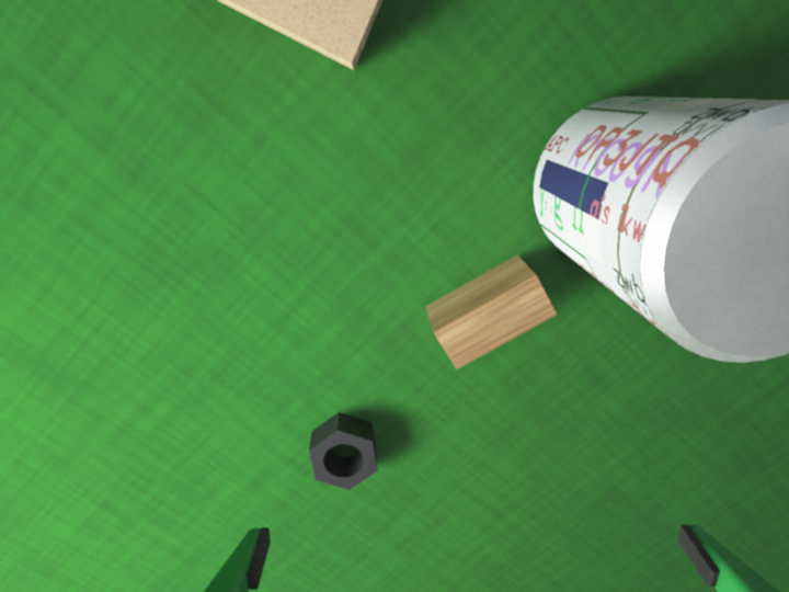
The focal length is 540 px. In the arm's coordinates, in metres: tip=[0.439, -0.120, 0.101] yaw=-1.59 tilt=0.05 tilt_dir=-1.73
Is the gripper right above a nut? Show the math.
Nut: pixel (341, 465)
Going straight down, the gripper lands at: (418, 310)
Offset right in the picture ≈ -0.040 m
Offset up in the picture ≈ -0.085 m
Picture right, in the arm's axes = (cos(yaw), sin(yaw)) = (cos(-1.59), sin(-1.59)) = (-0.019, -1.000)
Picture up, in the arm's axes = (-sin(yaw), cos(yaw)) = (1.000, -0.019)
Move = offset right × picture right + offset up × picture up = -0.040 × (-0.019, -1.000) + (-0.085) × (1.000, -0.019) = (-0.084, 0.042) m
Target = tip + move = (0.439, -0.120) + (-0.084, 0.042) = (0.355, -0.078) m
Distance to move = √((-0.084)² + 0.042²) = 0.094 m
Lined up (within 0.02 m)? 0.094 ≥ 0.02, so no
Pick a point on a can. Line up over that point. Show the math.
Can: pixel (679, 215)
Going straight down, the gripper lands at: (418, 310)
Offset right in the picture ≈ 0.057 m
Offset up in the picture ≈ 0.071 m
Picture right, in the arm's axes = (cos(yaw), sin(yaw)) = (cos(-1.59), sin(-1.59)) = (-0.019, -1.000)
Picture up, in the arm's axes = (-sin(yaw), cos(yaw)) = (1.000, -0.019)
Move = offset right × picture right + offset up × picture up = 0.057 × (-0.019, -1.000) + 0.071 × (1.000, -0.019) = (0.070, -0.058) m
Target = tip + move = (0.439, -0.120) + (0.070, -0.058) = (0.509, -0.178) m
Distance to move = √(0.070² + (-0.058)²) = 0.091 m
Already lined up (within 0.02 m)? 0.091 ≥ 0.02, so no
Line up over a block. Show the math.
Block: pixel (489, 311)
Going straight down, the gripper lands at: (418, 310)
Offset right in the picture ≈ 0.028 m
Offset up in the picture ≈ 0.012 m
Picture right, in the arm's axes = (cos(yaw), sin(yaw)) = (cos(-1.59), sin(-1.59)) = (-0.019, -1.000)
Picture up, in the arm's axes = (-sin(yaw), cos(yaw)) = (1.000, -0.019)
Move = offset right × picture right + offset up × picture up = 0.028 × (-0.019, -1.000) + 0.012 × (1.000, -0.019) = (0.011, -0.028) m
Target = tip + move = (0.439, -0.120) + (0.011, -0.028) = (0.450, -0.148) m
Distance to move = √(0.011² + (-0.028)²) = 0.030 m
Already lined up (within 0.02 m)? 0.030 ≥ 0.02, so no
